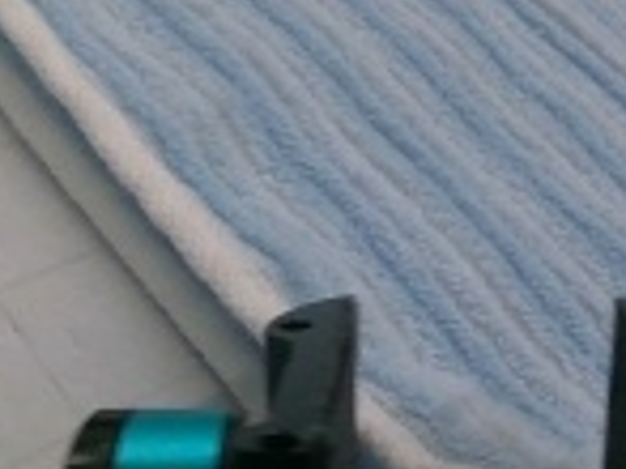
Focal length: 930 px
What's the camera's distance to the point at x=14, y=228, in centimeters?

About 13.6 cm.

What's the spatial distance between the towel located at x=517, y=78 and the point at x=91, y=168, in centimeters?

Straight line: 9.1 cm.

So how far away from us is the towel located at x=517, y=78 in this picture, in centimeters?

Approximately 19.2 cm.

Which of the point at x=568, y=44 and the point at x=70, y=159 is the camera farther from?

That would be the point at x=568, y=44.

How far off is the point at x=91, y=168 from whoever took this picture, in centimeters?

About 14.8 cm.

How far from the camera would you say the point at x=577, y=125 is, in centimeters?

Around 18.7 cm.

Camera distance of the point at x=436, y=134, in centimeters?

17.4 cm.

